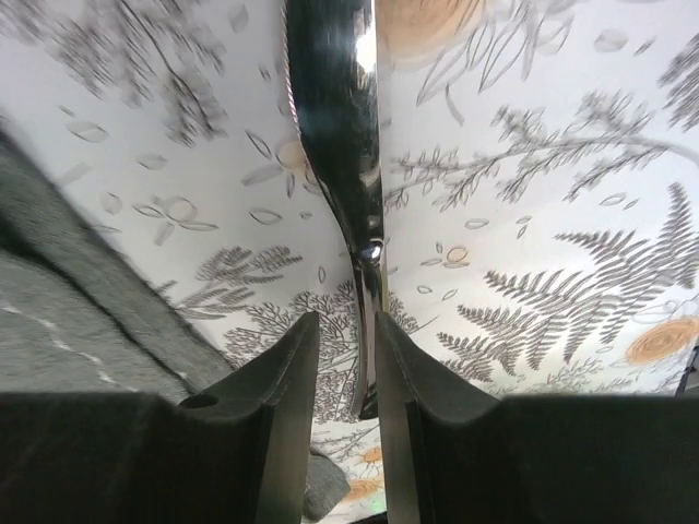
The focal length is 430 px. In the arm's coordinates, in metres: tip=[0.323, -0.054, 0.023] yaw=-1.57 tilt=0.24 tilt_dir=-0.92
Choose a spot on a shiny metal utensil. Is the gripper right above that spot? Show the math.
Shiny metal utensil: pixel (331, 33)
Going straight down, the gripper lands at: (339, 294)
Offset right in the picture ≈ -0.001 m
Offset up in the picture ≈ 0.089 m
Picture right, in the arm's axes = (cos(yaw), sin(yaw)) = (cos(-1.57), sin(-1.57)) = (0.001, -1.000)
Picture up, in the arm's axes = (-sin(yaw), cos(yaw)) = (1.000, 0.001)
Move = offset right · picture right + offset up · picture up = -0.001 · (0.001, -1.000) + 0.089 · (1.000, 0.001) = (0.089, 0.001) m
Goal = tip + move = (0.323, -0.054) + (0.089, 0.001) = (0.412, -0.053) m
Distance to move = √(0.089² + 0.001²) = 0.089 m
Lined up (within 0.02 m)? 0.089 ≥ 0.02, so no
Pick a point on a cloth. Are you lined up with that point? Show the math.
Cloth: pixel (85, 328)
Going straight down, the gripper lands at: (339, 294)
Offset right in the picture ≈ -0.086 m
Offset up in the picture ≈ 0.004 m
Picture right, in the arm's axes = (cos(yaw), sin(yaw)) = (cos(-1.57), sin(-1.57)) = (0.001, -1.000)
Picture up, in the arm's axes = (-sin(yaw), cos(yaw)) = (1.000, 0.001)
Move = offset right · picture right + offset up · picture up = -0.086 · (0.001, -1.000) + 0.004 · (1.000, 0.001) = (0.004, 0.086) m
Goal = tip + move = (0.323, -0.054) + (0.004, 0.086) = (0.327, 0.032) m
Distance to move = √(0.004² + 0.086²) = 0.086 m
Lined up (within 0.02 m)? 0.086 ≥ 0.02, so no
